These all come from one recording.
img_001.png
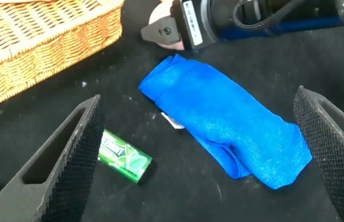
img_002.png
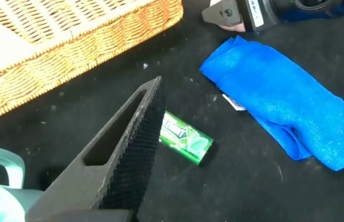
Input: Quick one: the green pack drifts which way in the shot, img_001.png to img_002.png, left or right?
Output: right
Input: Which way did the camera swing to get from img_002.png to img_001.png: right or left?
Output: right
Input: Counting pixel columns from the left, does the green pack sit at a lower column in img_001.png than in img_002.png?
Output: yes
